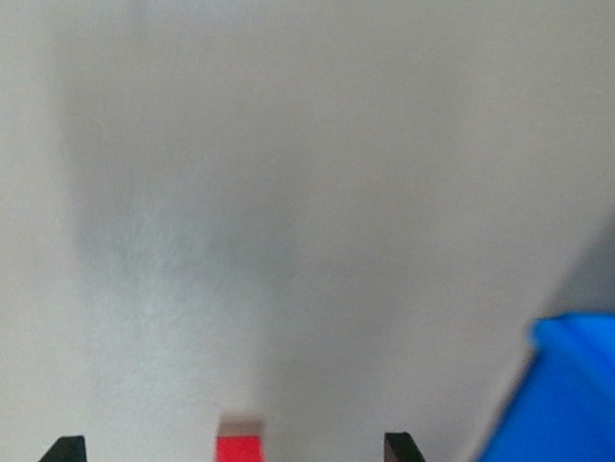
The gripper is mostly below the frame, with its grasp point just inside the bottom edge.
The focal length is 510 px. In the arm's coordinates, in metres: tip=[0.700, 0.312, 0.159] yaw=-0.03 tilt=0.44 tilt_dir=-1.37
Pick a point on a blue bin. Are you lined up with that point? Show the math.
Blue bin: pixel (590, 427)
Spot straight below the gripper: (218, 225)
Gap right in the image ≈ 0.247 m
Gap up in the image ≈ -0.146 m
Image right, in the arm's axes = (cos(yaw), sin(yaw)) = (cos(-0.03), sin(-0.03)) = (1.000, -0.030)
Image up, in the arm's axes = (-sin(yaw), cos(yaw)) = (0.030, 1.000)
Move = gap right · image right + gap up · image up = 0.247 · (1.000, -0.030) + (-0.146) · (0.030, 1.000) = (0.243, -0.153) m
Goal = tip + move = (0.700, 0.312) + (0.243, -0.153) = (0.943, 0.159) m
Distance to move = √(0.243² + (-0.153)²) = 0.287 m
Lined up (within 0.02 m)? 0.287 ≥ 0.02, so no
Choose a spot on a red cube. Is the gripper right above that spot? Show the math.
Red cube: pixel (239, 461)
Spot straight below the gripper: (218, 225)
Gap right in the image ≈ 0.003 m
Gap up in the image ≈ -0.183 m
Image right, in the arm's axes = (cos(yaw), sin(yaw)) = (cos(-0.03), sin(-0.03)) = (1.000, -0.030)
Image up, in the arm's axes = (-sin(yaw), cos(yaw)) = (0.030, 1.000)
Move = gap right · image right + gap up · image up = 0.003 · (1.000, -0.030) + (-0.183) · (0.030, 1.000) = (-0.002, -0.183) m
Goal = tip + move = (0.700, 0.312) + (-0.002, -0.183) = (0.698, 0.129) m
Distance to move = √((-0.002)² + (-0.183)²) = 0.183 m
Lined up (within 0.02 m)? 0.183 ≥ 0.02, so no
